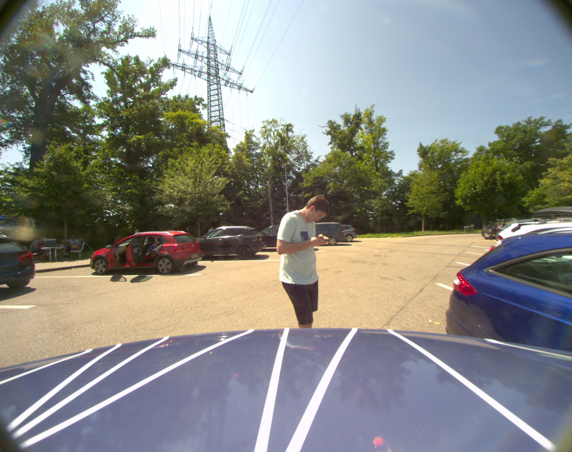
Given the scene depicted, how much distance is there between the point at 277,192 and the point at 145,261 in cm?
2343

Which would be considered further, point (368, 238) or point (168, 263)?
point (368, 238)

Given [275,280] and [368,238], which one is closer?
[275,280]

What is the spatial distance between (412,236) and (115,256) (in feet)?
79.6

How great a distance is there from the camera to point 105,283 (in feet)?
21.4

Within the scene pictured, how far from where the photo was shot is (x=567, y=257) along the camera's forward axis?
1317 mm

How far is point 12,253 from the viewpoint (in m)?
5.33

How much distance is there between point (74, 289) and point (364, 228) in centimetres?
3178

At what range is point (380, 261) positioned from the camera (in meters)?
8.72

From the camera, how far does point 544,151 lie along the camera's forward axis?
4394 centimetres

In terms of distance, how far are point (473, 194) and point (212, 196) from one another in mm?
30318

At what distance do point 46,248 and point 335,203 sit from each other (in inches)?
1028

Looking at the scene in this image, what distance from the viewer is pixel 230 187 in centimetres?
2439

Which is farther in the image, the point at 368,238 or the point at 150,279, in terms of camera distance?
the point at 368,238

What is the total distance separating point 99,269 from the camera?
23.3 ft

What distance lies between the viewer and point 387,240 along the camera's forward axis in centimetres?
1875

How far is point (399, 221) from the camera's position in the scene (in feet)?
114

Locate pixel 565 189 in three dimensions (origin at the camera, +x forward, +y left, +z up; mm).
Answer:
(14089, -19558, 2753)

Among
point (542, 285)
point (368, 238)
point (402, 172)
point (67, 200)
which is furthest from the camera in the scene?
point (402, 172)

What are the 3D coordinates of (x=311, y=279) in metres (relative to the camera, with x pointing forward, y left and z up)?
(2.03, -0.24, -0.52)

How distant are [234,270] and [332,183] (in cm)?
2254

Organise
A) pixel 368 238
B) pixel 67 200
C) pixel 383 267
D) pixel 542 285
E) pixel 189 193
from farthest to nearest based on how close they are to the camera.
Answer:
pixel 368 238
pixel 189 193
pixel 67 200
pixel 383 267
pixel 542 285

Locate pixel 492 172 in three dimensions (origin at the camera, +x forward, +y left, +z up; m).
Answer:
(24.30, -24.87, 6.68)
